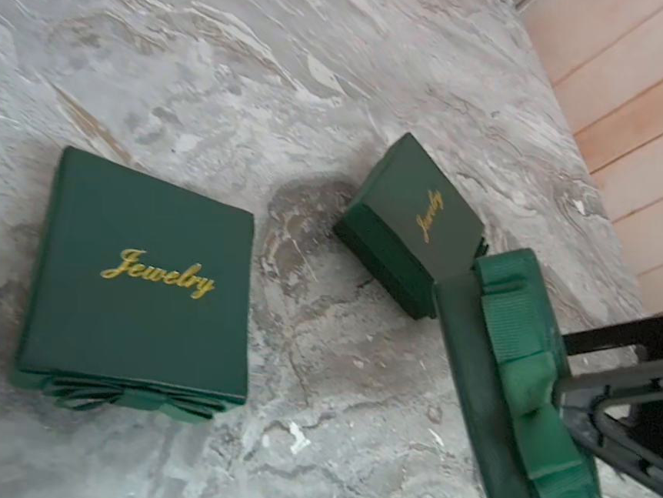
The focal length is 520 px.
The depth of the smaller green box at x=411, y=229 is 0.309 m.
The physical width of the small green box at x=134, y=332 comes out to 0.081 m.
